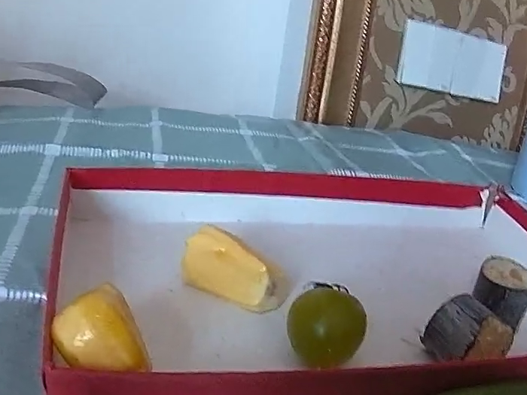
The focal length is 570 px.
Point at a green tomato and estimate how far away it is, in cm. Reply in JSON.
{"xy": [324, 323], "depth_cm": 22.7}
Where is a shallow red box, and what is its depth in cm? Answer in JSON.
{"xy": [408, 245], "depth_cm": 36.3}
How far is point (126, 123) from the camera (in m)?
0.544
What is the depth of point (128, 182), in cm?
34.3
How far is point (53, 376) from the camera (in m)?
0.179
